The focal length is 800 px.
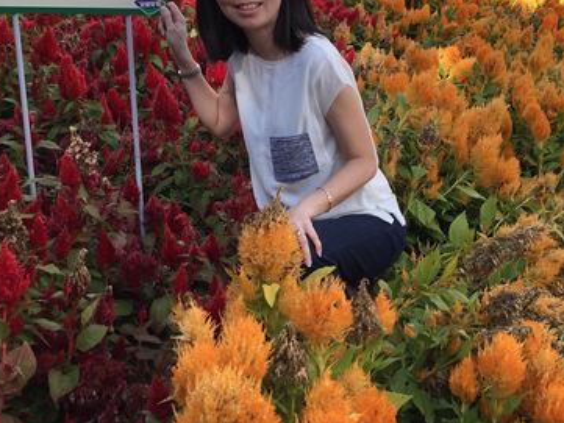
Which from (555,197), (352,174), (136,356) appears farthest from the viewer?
(555,197)

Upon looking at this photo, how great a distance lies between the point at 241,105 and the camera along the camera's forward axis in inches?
90.5

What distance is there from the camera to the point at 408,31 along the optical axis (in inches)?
197

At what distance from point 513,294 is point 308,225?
50 centimetres

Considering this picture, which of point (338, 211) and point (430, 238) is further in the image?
point (430, 238)

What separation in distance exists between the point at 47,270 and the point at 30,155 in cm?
60

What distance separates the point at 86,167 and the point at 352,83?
0.73 meters

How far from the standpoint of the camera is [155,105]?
2375mm

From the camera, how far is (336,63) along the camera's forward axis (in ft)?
7.08

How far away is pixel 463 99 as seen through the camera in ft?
9.91

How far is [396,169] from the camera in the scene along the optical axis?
2.59 meters

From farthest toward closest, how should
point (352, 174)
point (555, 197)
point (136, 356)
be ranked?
point (555, 197) → point (352, 174) → point (136, 356)

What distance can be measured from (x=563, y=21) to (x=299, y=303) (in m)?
4.79

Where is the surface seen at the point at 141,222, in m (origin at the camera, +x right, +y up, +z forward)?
(-0.37, -0.03, 2.14)

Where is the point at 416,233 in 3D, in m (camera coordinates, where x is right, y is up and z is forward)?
(0.45, -0.07, 2.70)

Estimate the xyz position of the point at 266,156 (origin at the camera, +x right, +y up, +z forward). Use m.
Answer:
(-0.04, 0.16, 2.31)

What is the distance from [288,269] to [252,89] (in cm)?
113

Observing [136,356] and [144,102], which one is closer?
[136,356]

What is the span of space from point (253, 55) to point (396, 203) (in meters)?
0.61

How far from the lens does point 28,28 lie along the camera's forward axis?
11.2 ft

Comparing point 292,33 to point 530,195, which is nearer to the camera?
point 292,33

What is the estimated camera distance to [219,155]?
2.69 metres

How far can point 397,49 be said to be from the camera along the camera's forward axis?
14.4ft
